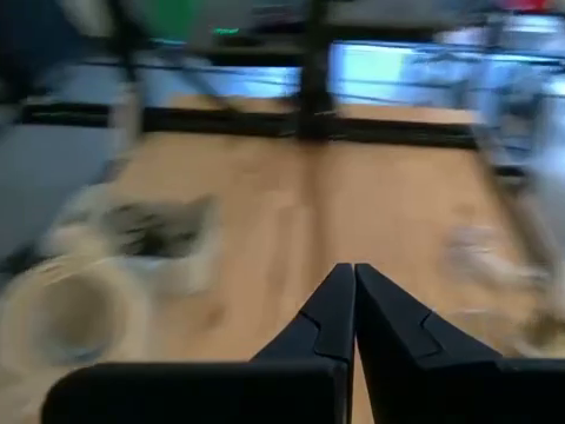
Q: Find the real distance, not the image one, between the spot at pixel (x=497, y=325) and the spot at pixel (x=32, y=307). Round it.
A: 56 cm
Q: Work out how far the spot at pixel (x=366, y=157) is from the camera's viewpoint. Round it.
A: 79 cm
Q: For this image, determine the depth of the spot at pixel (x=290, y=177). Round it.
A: 74 cm
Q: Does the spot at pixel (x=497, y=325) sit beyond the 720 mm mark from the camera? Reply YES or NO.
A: NO
